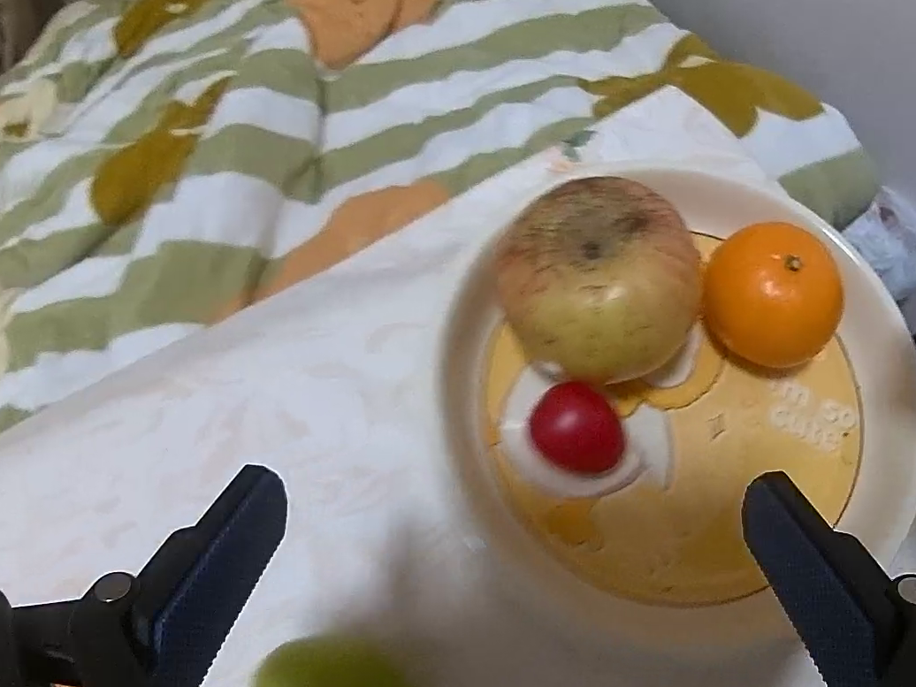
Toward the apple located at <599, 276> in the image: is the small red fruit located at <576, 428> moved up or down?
Up.
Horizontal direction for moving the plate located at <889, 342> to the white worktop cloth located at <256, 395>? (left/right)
Left.
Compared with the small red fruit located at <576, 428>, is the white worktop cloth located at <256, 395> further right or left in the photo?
Left.
